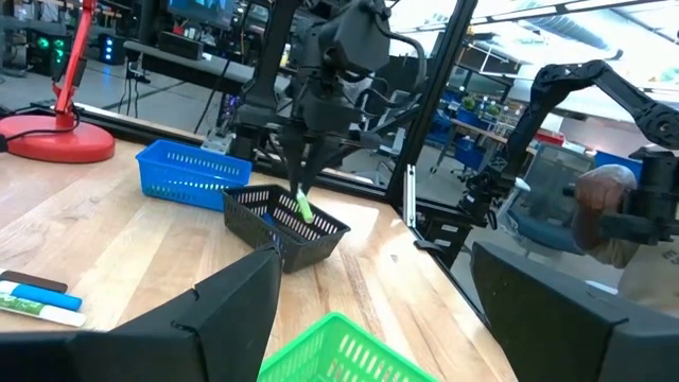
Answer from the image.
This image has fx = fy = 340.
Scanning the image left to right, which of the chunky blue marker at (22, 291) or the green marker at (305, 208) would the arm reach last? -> the green marker
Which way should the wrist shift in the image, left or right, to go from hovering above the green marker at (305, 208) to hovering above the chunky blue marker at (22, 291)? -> left
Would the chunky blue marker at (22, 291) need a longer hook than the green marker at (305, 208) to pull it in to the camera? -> no
